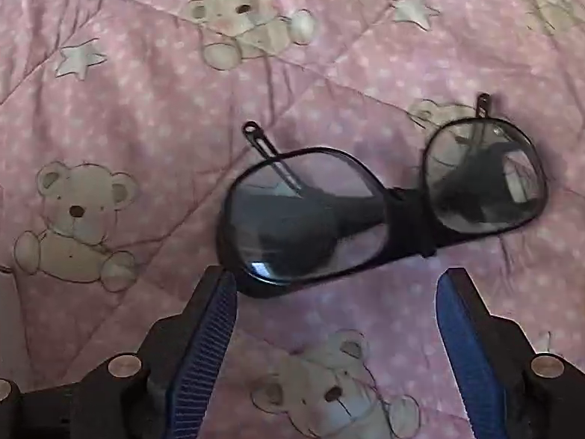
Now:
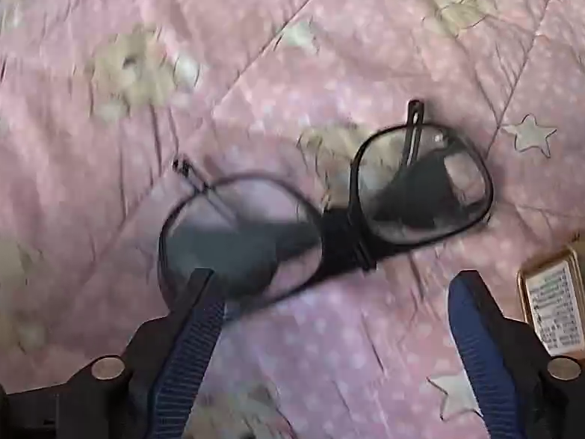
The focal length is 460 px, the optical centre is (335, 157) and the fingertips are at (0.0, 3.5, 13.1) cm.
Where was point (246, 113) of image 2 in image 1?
[360, 76]
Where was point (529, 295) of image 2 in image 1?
out of view
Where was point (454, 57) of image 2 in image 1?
[551, 56]
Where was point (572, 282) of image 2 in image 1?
out of view
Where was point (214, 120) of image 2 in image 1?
[329, 79]
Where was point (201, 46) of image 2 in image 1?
[317, 5]
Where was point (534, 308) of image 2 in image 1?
out of view
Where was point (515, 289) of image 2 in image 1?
[584, 278]
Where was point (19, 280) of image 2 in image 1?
[107, 212]
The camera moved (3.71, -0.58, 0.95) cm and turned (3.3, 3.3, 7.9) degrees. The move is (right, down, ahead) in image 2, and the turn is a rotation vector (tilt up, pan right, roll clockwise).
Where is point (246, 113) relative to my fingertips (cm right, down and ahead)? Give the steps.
Match in image 1: (360, 76)
Lens distortion: small
Corrected for the turn = (360, 76) rotated by (-3.3, -3.3, -7.9) degrees = (324, 102)
Disparity in x = 324 − 246 = 78 px
Pixels from centre = 324 − 335 = -11 px
Depth = (focal length × move right − pixels from centre × move ahead) / disparity = (460 × 3.71 − (-11) × 0.95) / 78 = (1706.6 − (-10.45)) / 78 = 1717.05 / 78 = 22.0 cm
Right of the camera ≈ -4.4 cm
Down from the camera ≈ -2.2 cm
Offset = (right, down, depth) − fingertips = (-4.4, -2.2, 22.0) − (0.0, 3.5, 13.1) = (-4.4, -5.7, 8.9) cm
Would the fingertips close on that exact spot? no
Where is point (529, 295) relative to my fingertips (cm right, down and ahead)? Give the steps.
Match in image 1: out of view, so can't triangulate
Depth by eye ≈ 17.2 cm
Right of the camera ≈ 8.0 cm
Down from the camera ≈ 5.7 cm
Offset = (right, down, depth) − fingertips = (8.0, 5.7, 17.2) − (0.0, 3.5, 13.1) = (8.0, 2.2, 4.1) cm
Would the fingertips close on that exact spot? no
